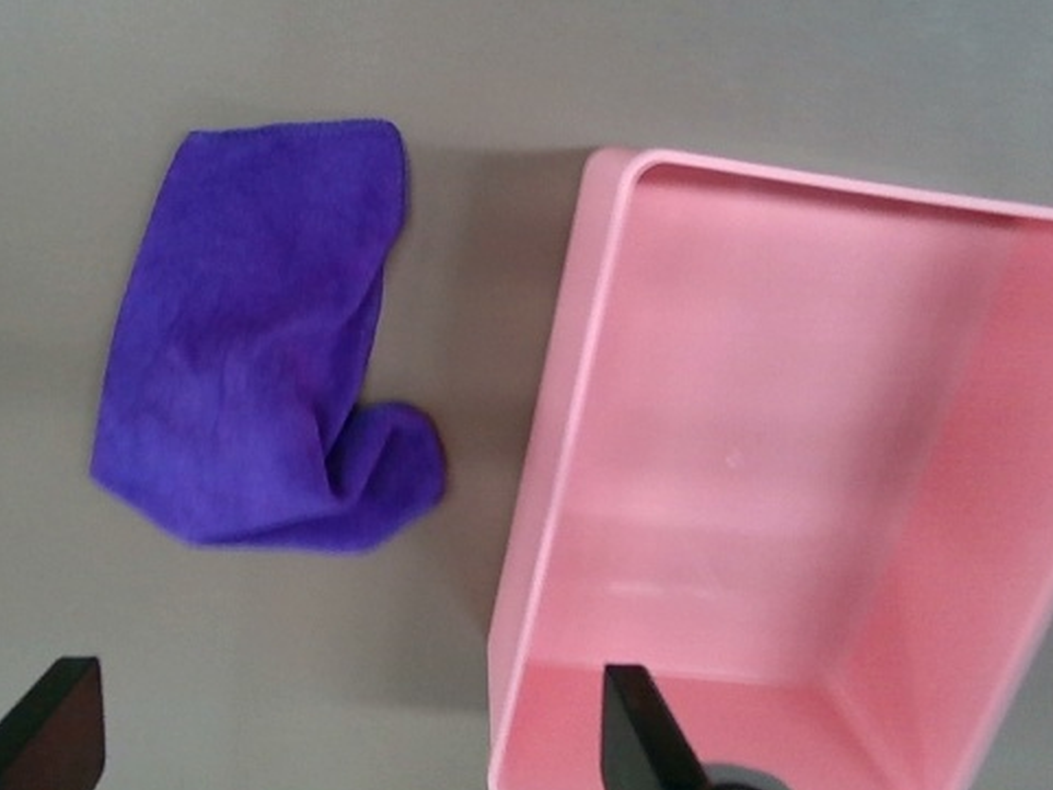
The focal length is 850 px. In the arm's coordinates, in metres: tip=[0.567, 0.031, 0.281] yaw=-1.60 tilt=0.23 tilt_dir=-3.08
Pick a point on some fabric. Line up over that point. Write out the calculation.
Fabric: pixel (233, 432)
Where the gripper would land: (376, 305)
Offset right in the picture: about -0.073 m
Offset up in the picture: about -0.058 m
Picture right, in the arm's axes = (cos(yaw), sin(yaw)) = (cos(-1.60), sin(-1.60)) = (-0.029, -1.000)
Picture up, in the arm's axes = (-sin(yaw), cos(yaw)) = (1.000, -0.029)
Move = offset right * picture right + offset up * picture up = -0.073 * (-0.029, -1.000) + (-0.058) * (1.000, -0.029) = (-0.056, 0.075) m
Target = tip + move = (0.567, 0.031) + (-0.056, 0.075) = (0.511, 0.106) m
Distance to move = sqrt((-0.056)^2 + 0.075^2) = 0.094 m
Lined up already (within 0.02 m)? 0.094 >= 0.02, so no
